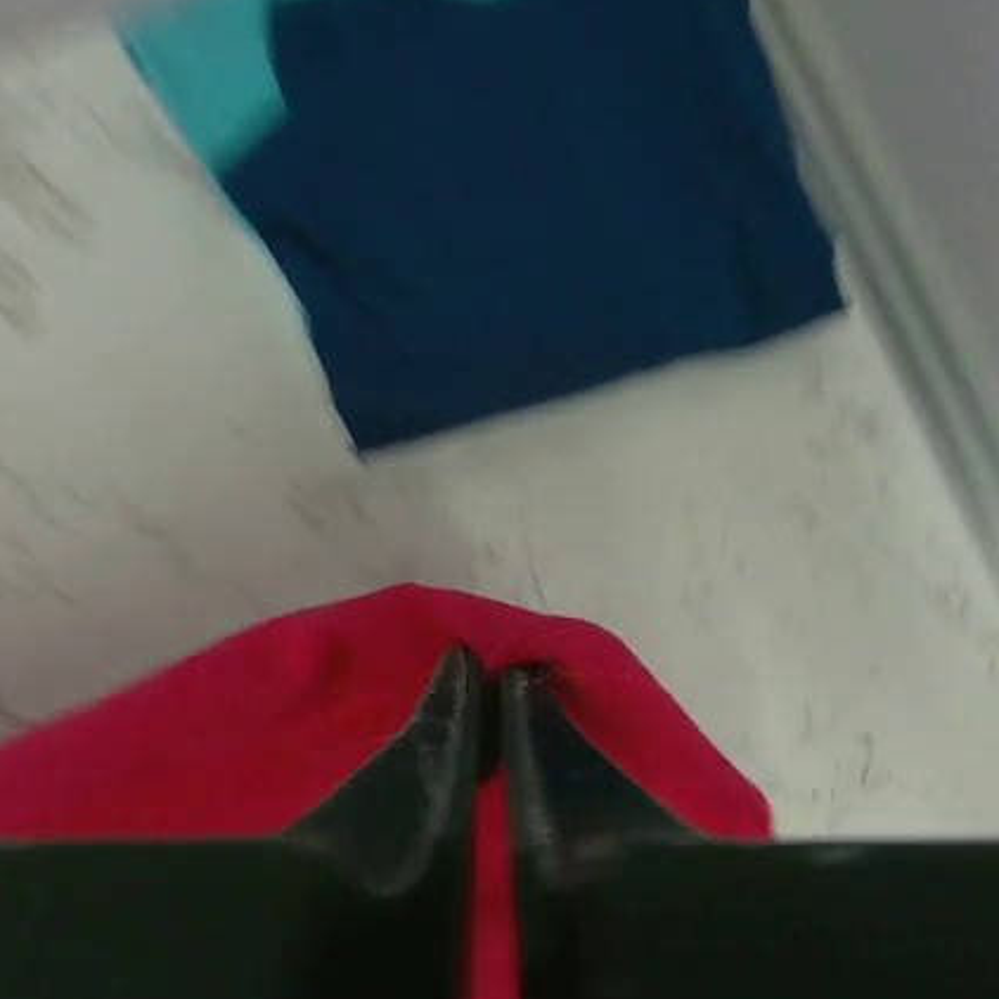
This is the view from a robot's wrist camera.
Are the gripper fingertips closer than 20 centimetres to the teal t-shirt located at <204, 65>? no
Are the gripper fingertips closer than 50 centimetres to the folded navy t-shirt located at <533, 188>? yes
